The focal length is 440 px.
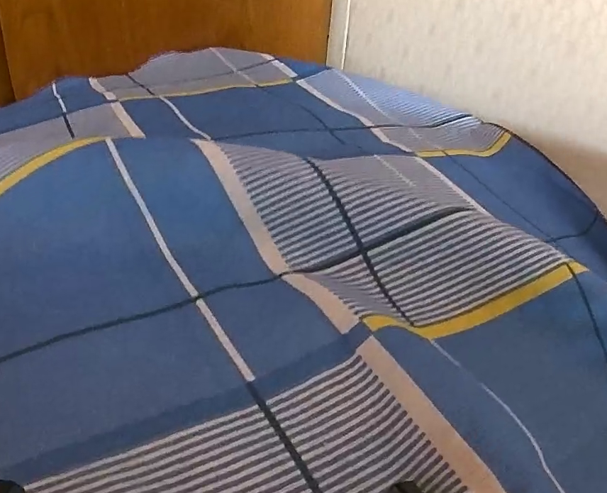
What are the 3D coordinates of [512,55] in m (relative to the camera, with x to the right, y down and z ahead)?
(0.202, -0.188, 0.352)

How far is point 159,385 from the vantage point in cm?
12.5

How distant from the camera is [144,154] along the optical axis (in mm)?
190

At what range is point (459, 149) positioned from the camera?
33.9cm

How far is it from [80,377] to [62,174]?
4.17 inches

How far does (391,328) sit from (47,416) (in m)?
0.116

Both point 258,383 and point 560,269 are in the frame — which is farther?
point 560,269

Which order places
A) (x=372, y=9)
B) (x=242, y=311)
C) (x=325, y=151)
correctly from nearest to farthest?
(x=242, y=311) < (x=325, y=151) < (x=372, y=9)

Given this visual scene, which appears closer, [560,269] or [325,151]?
[560,269]

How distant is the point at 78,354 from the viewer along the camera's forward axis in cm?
12.9

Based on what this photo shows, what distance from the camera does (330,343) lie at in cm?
14.3

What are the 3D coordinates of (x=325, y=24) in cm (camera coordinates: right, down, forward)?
(4.4, -29.3, 52.1)

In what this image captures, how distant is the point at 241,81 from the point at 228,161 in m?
0.228

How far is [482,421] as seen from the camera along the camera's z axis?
110 millimetres

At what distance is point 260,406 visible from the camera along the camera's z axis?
12.5 centimetres

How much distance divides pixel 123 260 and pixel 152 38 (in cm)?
33.6

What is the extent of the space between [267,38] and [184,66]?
0.134 metres

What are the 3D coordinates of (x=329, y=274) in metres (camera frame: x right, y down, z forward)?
(0.011, 0.012, 0.185)

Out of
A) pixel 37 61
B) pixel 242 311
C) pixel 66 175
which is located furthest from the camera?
pixel 37 61

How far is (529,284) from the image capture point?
181 millimetres

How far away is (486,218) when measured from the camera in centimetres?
19.3

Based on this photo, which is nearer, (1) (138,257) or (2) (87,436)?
(2) (87,436)

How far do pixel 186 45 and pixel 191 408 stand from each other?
42.3 cm
